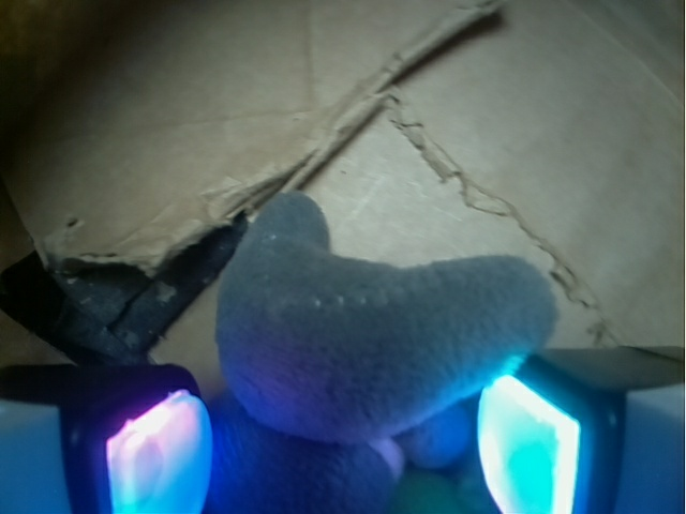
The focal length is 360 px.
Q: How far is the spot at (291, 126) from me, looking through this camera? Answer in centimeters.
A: Roughly 9.0 cm from the viewpoint.
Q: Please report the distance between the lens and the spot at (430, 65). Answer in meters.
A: Maybe 0.089 m.
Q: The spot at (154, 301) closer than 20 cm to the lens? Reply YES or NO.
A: YES
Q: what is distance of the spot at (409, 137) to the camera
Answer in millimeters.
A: The spot at (409, 137) sits about 89 mm away.
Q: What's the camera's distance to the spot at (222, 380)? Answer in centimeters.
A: 9.0 cm, roughly.
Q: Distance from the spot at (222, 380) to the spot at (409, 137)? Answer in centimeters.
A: Best guess: 7.8 cm.
